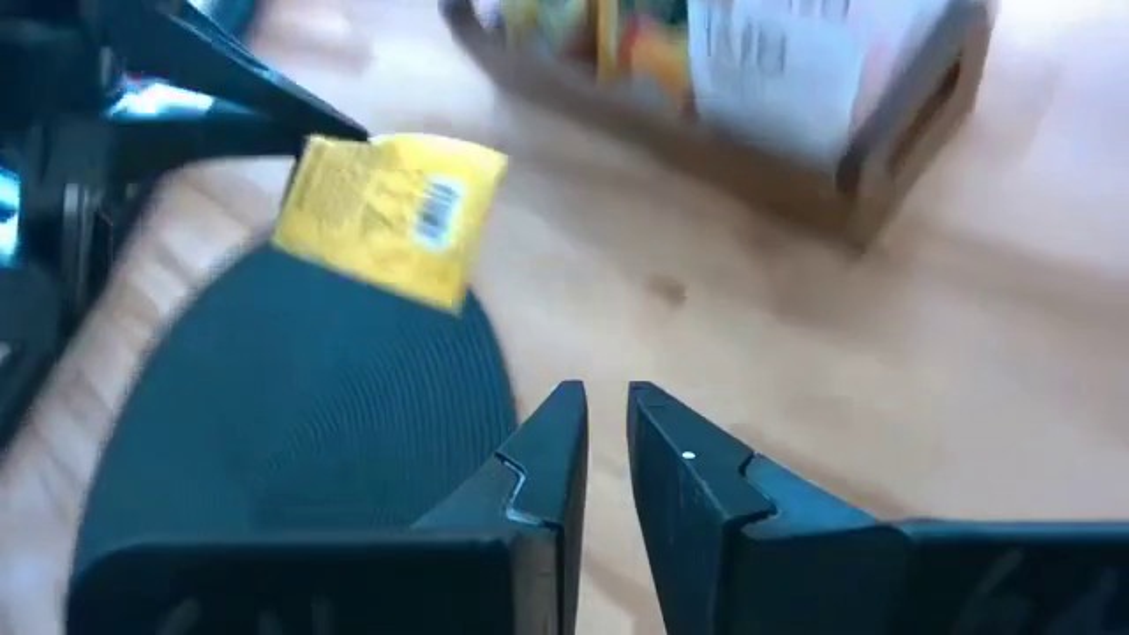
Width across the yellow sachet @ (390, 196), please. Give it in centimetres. 6.2 centimetres.
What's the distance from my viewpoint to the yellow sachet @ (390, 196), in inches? 7.6 inches.
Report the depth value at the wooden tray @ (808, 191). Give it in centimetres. 24.4 centimetres.
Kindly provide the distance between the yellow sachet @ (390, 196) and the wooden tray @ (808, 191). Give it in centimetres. 17.1 centimetres.
